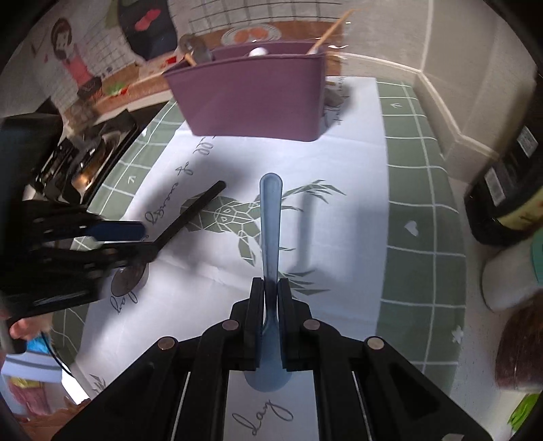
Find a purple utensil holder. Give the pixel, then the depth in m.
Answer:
[251,98], 0.188 m

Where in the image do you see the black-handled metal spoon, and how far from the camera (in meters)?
(190,217), 0.205 meters

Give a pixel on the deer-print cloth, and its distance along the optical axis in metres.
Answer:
[339,237], 0.173 metres

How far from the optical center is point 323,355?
6.2cm

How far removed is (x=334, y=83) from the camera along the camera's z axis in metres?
0.280

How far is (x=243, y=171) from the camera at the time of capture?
222 millimetres

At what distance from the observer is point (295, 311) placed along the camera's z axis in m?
0.093

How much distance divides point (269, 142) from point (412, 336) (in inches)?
9.71

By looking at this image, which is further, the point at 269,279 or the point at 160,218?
the point at 160,218

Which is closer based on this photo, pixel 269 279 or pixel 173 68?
pixel 269 279

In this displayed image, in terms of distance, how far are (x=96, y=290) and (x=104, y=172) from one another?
0.976 feet

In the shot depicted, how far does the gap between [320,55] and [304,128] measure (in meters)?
0.087

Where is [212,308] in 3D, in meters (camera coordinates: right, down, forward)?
(-0.049, 0.065, 0.161)

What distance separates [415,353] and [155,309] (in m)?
0.227

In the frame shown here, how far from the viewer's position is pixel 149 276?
18.1cm

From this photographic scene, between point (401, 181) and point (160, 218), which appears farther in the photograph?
point (160, 218)

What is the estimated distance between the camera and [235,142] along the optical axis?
245mm

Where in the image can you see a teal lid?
[538,257]

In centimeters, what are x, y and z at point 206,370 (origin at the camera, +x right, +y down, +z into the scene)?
(-2.1, 4.5, 5.4)

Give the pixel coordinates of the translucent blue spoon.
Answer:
[270, 217]

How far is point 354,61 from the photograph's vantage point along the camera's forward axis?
9.96 inches

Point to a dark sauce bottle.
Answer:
[506,190]

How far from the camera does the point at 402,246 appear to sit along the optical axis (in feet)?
0.516
